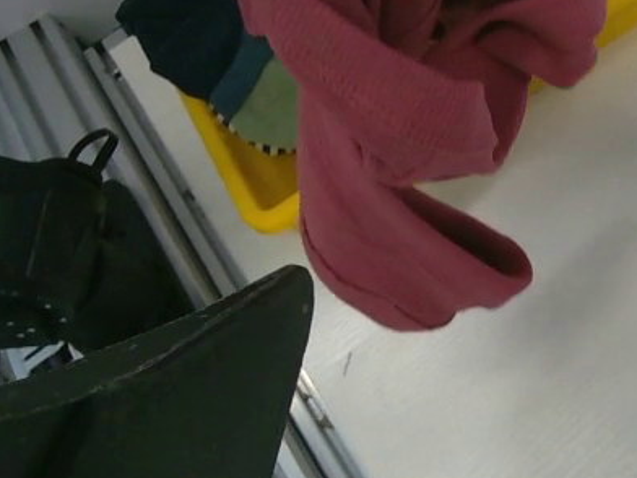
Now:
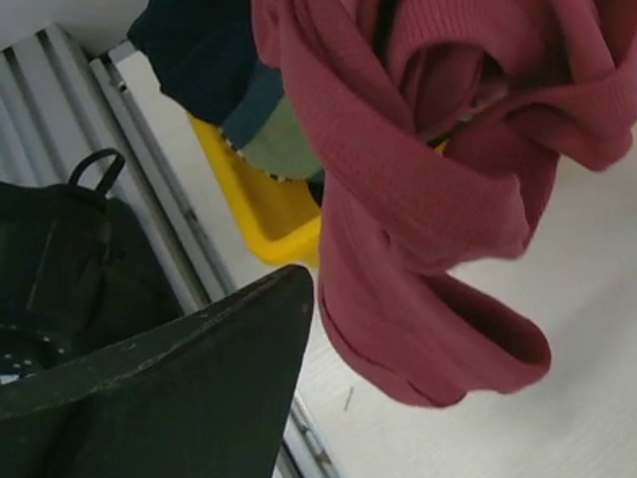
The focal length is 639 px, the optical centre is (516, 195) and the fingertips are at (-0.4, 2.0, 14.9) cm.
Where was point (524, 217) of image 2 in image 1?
[491, 126]
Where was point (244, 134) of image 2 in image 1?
[232, 104]
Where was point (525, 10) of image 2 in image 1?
out of view
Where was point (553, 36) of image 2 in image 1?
out of view
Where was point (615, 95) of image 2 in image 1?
[575, 6]
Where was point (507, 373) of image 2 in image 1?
[491, 287]
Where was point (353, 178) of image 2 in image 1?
[320, 84]
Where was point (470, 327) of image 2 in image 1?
[449, 242]
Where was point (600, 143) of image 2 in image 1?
[563, 58]
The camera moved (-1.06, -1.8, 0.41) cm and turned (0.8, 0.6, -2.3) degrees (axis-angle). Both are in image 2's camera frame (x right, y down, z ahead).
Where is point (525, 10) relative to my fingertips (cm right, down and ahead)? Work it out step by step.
Match in image 1: out of view, so can't triangulate
Depth ≈ 16.1 cm
Right of the camera = (x - centre x) * depth / focal length = (525 - 516) * 16.1 / 639 = 0.2 cm
Down from the camera = (y - centre y) * depth / focal length = (10 - 195) * 16.1 / 639 = -4.7 cm
Offset = (right, down, depth) - fingertips = (0.2, -4.7, 16.1) - (-0.4, 2.0, 14.9) = (0.6, -6.7, 1.2) cm
Between the fingers? no
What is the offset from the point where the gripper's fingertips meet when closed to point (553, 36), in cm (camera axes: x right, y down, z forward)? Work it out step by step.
Match in image 1: out of view, so can't triangulate
Depth ≈ 17.2 cm
Right of the camera = (x - centre x) * depth / focal length = (553 - 516) * 17.2 / 639 = 1.0 cm
Down from the camera = (y - centre y) * depth / focal length = (36 - 195) * 17.2 / 639 = -4.3 cm
Offset = (right, down, depth) - fingertips = (1.0, -4.3, 17.2) - (-0.4, 2.0, 14.9) = (1.4, -6.3, 2.3) cm
Between the fingers? no
